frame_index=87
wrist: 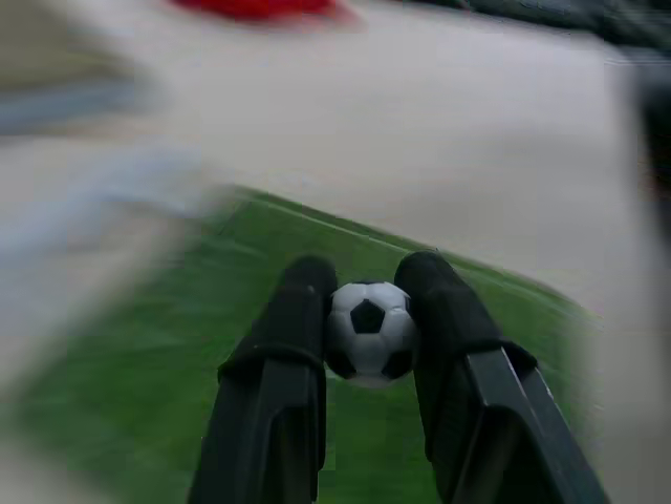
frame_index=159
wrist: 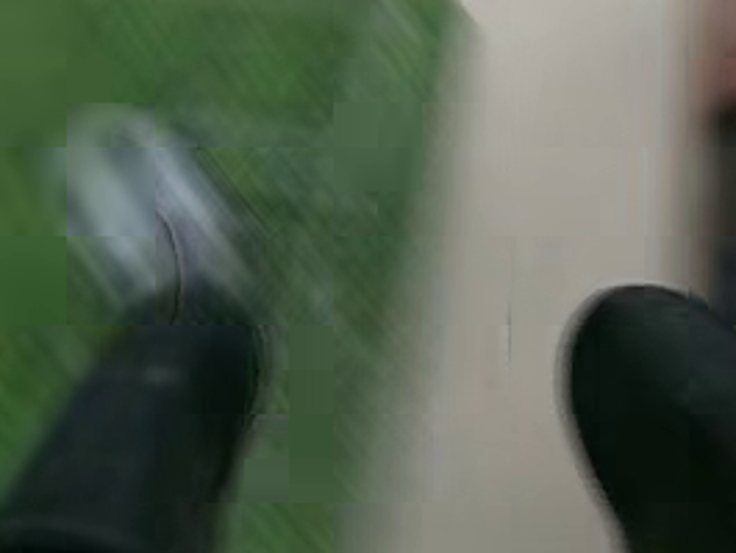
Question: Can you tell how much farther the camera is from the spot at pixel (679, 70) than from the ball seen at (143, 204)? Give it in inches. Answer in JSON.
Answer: {"estimate_in": 1.1}

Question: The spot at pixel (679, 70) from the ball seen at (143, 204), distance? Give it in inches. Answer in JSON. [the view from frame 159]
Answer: {"estimate_in": 4.1}

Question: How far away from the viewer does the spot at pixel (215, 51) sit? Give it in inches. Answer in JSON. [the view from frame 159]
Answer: {"estimate_in": 8.1}

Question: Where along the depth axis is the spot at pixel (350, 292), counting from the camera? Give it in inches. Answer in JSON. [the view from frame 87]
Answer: {"estimate_in": 3.3}

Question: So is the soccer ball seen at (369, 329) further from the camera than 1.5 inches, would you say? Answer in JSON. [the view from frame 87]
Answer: {"estimate": true}

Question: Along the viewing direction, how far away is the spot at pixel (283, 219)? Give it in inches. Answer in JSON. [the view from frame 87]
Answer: {"estimate_in": 11.2}

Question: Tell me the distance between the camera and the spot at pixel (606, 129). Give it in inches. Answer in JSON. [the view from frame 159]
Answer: {"estimate_in": 7.9}

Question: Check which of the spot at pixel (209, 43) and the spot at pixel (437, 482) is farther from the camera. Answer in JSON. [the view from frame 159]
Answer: {"estimate": "spot at pixel (209, 43)"}

